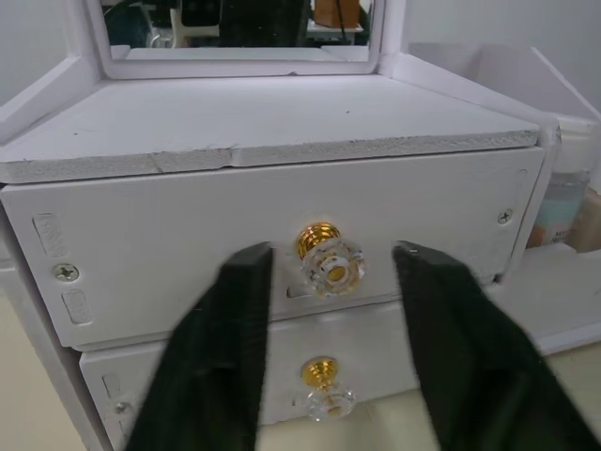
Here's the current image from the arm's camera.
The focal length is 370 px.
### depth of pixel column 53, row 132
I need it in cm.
approx. 10.5 cm

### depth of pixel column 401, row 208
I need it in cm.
approx. 11.3 cm

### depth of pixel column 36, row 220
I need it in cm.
approx. 9.0 cm

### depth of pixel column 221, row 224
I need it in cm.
approx. 10.2 cm

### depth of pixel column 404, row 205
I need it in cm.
approx. 11.2 cm

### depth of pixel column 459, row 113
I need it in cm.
approx. 13.1 cm

